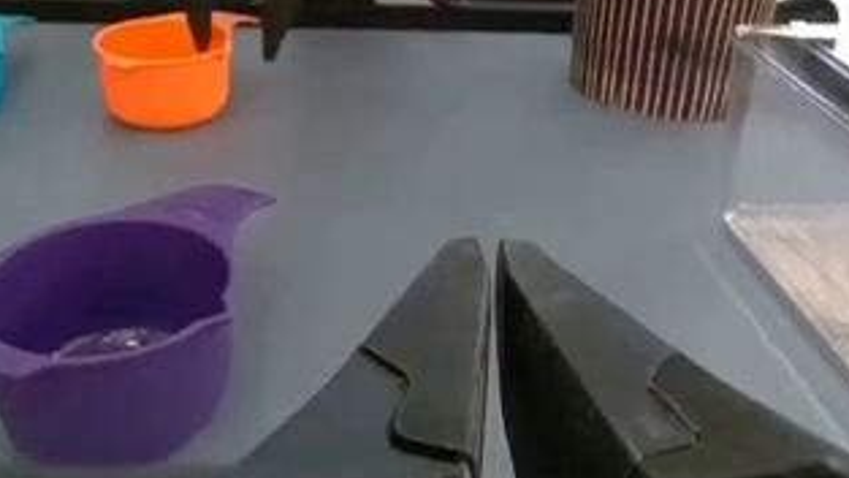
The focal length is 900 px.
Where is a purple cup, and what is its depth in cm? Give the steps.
Position in the image: (99, 316)
Edge pixels: (107, 214), (176, 452)
Span in pixels = √((176 - 107)² + (452 - 214)²) = 248 px
Real span ≈ 8.4 cm
Distance = focal length × real span / span in pixels = 900 × 8.4 / 248 = 30.5 cm
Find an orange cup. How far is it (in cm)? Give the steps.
Position in the image: (166, 82)
Edge pixels: (101, 71), (229, 71)
Span in pixels = 229 - 101 = 128 px
Real span ≈ 7.0 cm
Distance = focal length × real span / span in pixels = 900 × 7.0 / 128 = 49.2 cm
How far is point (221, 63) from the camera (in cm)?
52.1
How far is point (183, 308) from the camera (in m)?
0.324
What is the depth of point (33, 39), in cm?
63.1
